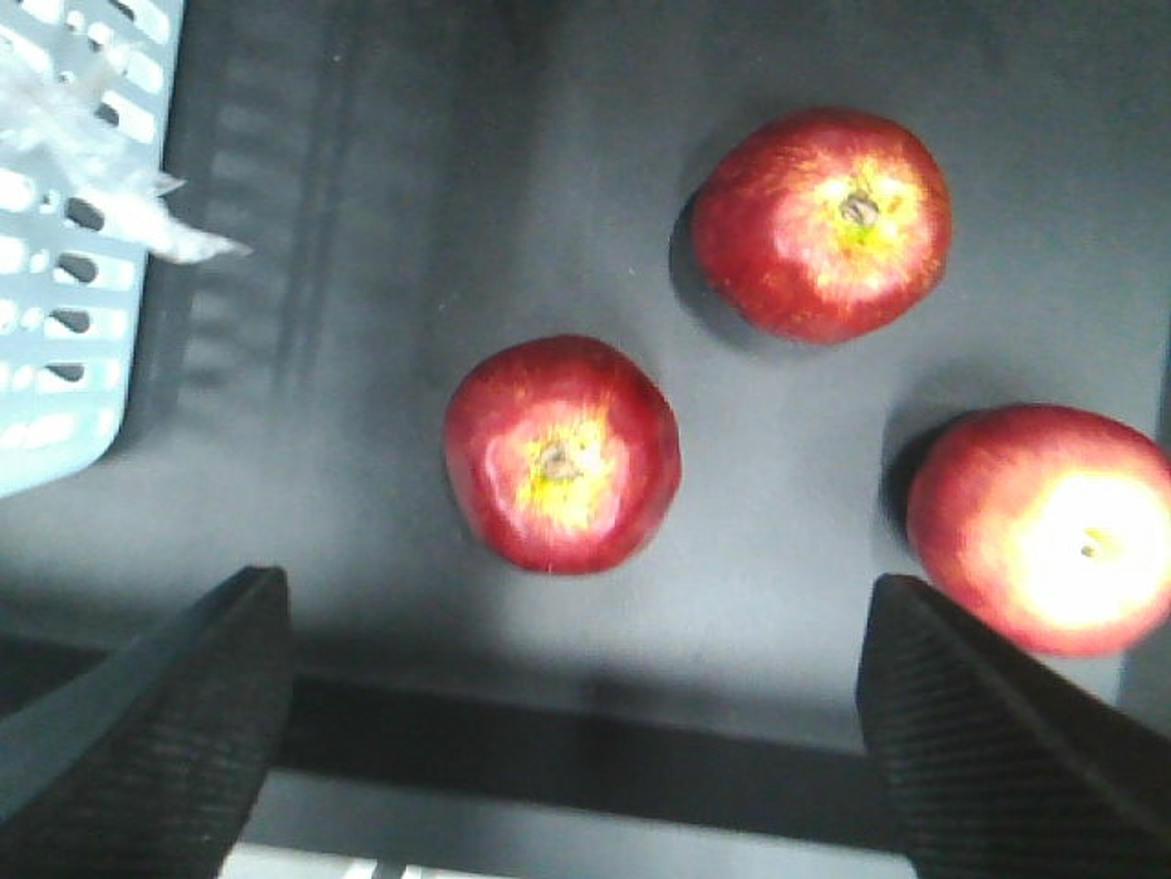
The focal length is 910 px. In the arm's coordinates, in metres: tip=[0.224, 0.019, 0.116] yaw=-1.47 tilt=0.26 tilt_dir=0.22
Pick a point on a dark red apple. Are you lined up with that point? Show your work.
Dark red apple: pixel (824, 218)
Where the gripper would land: (599, 466)
Error right in the image: about 0.060 m
Error up in the image: about 0.069 m
Image right, in the arm's axes = (cos(yaw), sin(yaw)) = (cos(-1.47), sin(-1.47)) = (0.101, -0.995)
Image up, in the arm's axes = (-sin(yaw), cos(yaw)) = (0.995, 0.101)
Move = error right * image right + error up * image up = 0.060 * (0.101, -0.995) + 0.069 * (0.995, 0.101) = (0.075, -0.053) m
New position = tip + move = (0.224, 0.019) + (0.075, -0.053) = (0.299, -0.034) m
Length of the move = sqrt(0.075^2 + (-0.053)^2) = 0.092 m
Lined up (within 0.02 m)? 0.092 >= 0.02, so no
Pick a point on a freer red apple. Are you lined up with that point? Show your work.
Freer red apple: pixel (1038, 508)
Where the gripper would land: (599, 466)
Error right in the image: about 0.124 m
Error up in the image: about -0.010 m
Image right, in the arm's axes = (cos(yaw), sin(yaw)) = (cos(-1.47), sin(-1.47)) = (0.101, -0.995)
Image up, in the arm's axes = (-sin(yaw), cos(yaw)) = (0.995, 0.101)
Move = error right * image right + error up * image up = 0.124 * (0.101, -0.995) + (-0.010) * (0.995, 0.101) = (0.003, -0.124) m
New position = tip + move = (0.224, 0.019) + (0.003, -0.124) = (0.227, -0.105) m
Length of the move = sqrt(0.003^2 + (-0.124)^2) = 0.124 m
Lined up (within 0.02 m)? 0.124 >= 0.02, so no
